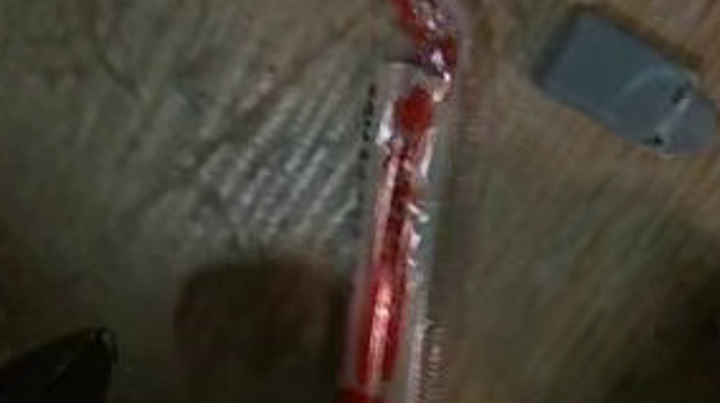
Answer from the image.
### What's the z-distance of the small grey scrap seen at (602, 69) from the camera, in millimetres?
Maybe 105 mm.

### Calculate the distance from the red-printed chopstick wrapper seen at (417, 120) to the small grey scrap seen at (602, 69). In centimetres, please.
Around 2.0 cm, point to point.

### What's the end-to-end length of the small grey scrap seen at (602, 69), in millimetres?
19 mm end to end.

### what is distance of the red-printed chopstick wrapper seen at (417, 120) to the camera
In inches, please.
Its depth is about 4.2 in.

